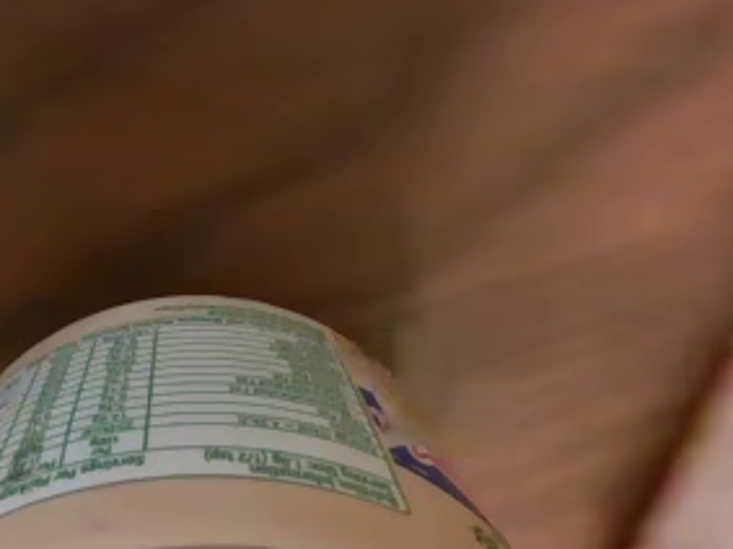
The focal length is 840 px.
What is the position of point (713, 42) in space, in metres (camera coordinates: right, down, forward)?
(0.046, -0.031, 0.130)

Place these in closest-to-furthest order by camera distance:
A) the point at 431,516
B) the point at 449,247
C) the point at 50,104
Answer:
the point at 431,516 < the point at 50,104 < the point at 449,247

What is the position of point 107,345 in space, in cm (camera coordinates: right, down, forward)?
(-2.8, 0.8, 8.9)

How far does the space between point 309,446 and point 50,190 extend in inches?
2.25

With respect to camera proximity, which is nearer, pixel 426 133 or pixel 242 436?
pixel 242 436

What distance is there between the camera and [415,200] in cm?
12.2

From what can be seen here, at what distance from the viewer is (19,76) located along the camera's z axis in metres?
0.10

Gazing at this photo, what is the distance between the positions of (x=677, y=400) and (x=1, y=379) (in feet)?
0.34

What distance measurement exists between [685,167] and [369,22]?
0.05 meters

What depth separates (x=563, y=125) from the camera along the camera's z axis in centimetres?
12.7

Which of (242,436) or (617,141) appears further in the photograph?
(617,141)

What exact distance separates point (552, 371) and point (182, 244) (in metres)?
0.06

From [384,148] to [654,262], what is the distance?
0.04m

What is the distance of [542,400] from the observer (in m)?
0.14

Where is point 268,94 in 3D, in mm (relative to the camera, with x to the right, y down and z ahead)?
(-13, -24, 113)

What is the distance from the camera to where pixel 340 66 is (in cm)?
11.5

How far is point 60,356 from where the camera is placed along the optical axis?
0.09m

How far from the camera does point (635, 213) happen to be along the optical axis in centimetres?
13.3

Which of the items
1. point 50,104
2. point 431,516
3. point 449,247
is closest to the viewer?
point 431,516

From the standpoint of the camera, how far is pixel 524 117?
0.12 metres

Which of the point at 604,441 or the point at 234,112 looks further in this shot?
the point at 604,441

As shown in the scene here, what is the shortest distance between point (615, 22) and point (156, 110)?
6.3cm

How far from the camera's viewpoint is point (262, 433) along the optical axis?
71 mm
